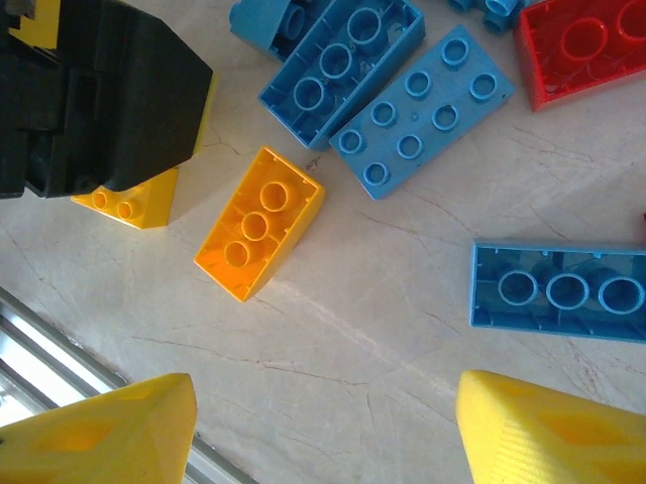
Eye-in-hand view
### The orange brick at (259, 224) is how far from the camera (millimetres)? A rough figure will do. Spell it out.
One hundred seventy-six millimetres

### I'd like the distance from the camera to the spot at pixel (608, 243). (Unit: millimetres) A rough figure will do. Spell it out.
One hundred fifty-one millimetres

### Who is nearer to the camera, the spot at pixel (139, 87) or the spot at pixel (375, 393)?
The spot at pixel (139, 87)

### What's the length of the vector from the spot at pixel (294, 433) to the orange brick at (259, 224) (millimetres)? A rough figure will do. Spell it out.
One hundred eleven millimetres

### Which is nearer to the camera, would you say: the spot at pixel (541, 340) or the spot at pixel (294, 433)?
The spot at pixel (541, 340)

### Could you estimate how far the spot at pixel (301, 103) is from the camera (millimetres)? A rough figure will do. Spell it out.
One hundred sixty millimetres

